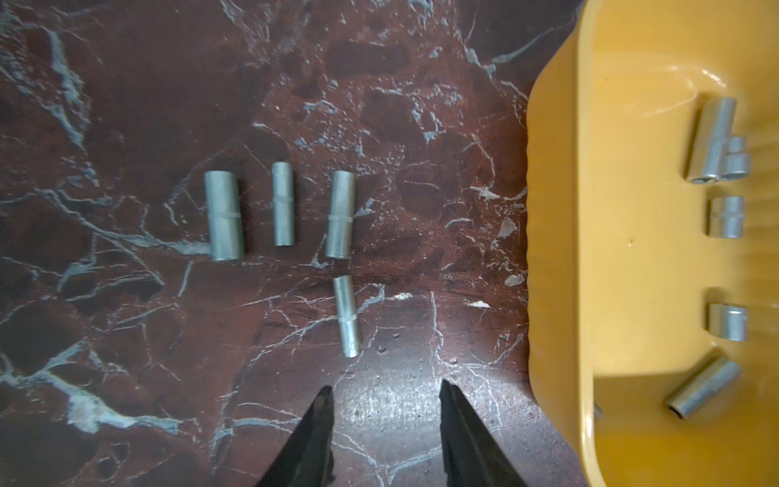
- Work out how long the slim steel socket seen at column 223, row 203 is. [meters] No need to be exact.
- 0.05 meters.
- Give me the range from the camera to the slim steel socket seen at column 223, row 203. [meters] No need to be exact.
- 0.15 meters.
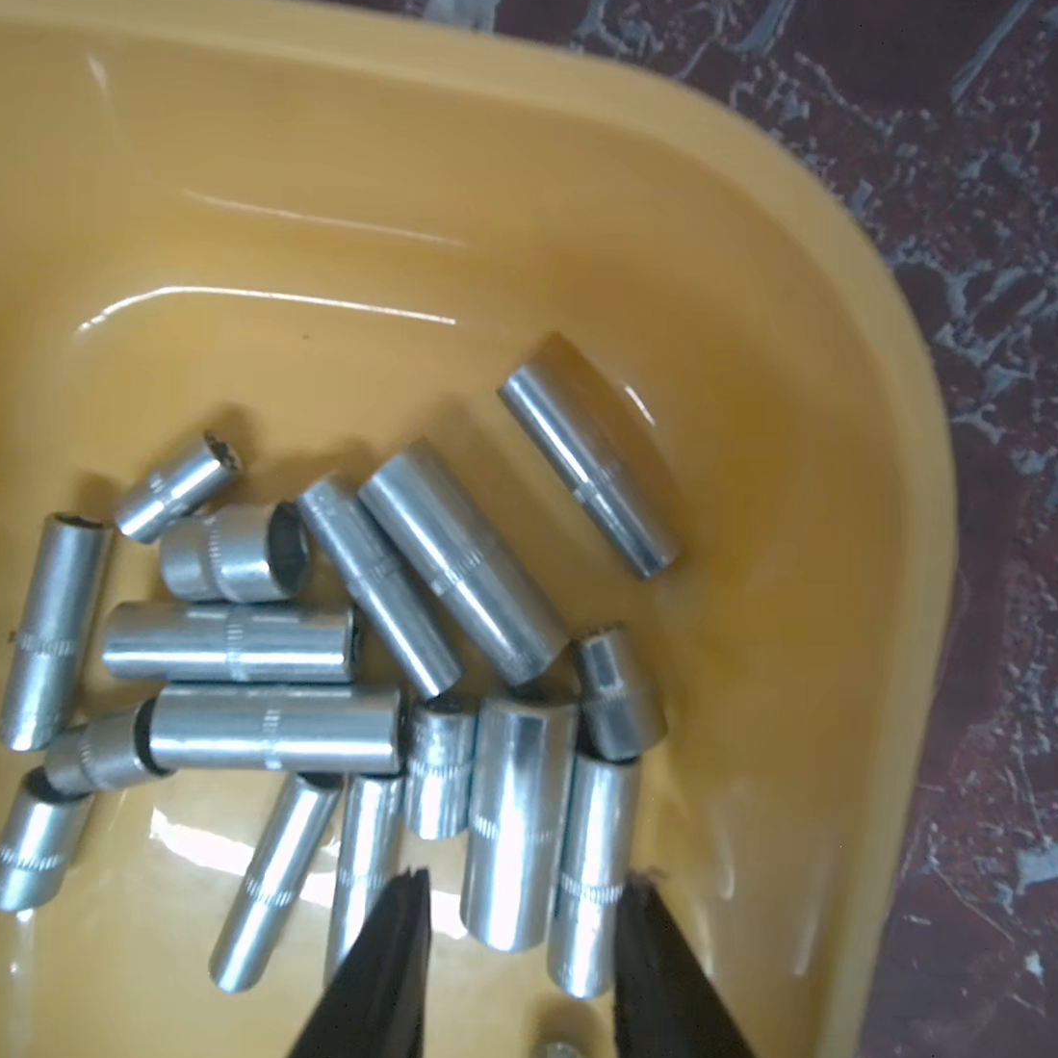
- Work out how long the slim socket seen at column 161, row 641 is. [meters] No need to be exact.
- 0.05 meters.
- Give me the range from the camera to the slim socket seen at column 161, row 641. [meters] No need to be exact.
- 0.13 meters.
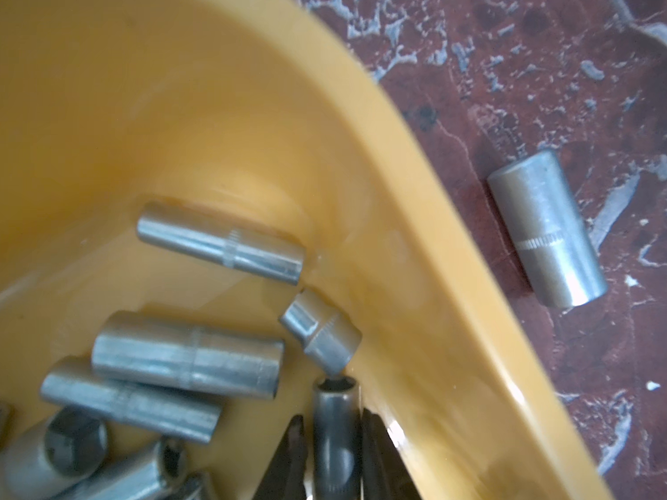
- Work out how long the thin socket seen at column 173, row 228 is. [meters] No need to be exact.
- 0.05 meters.
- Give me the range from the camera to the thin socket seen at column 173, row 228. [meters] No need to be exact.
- 0.08 meters.
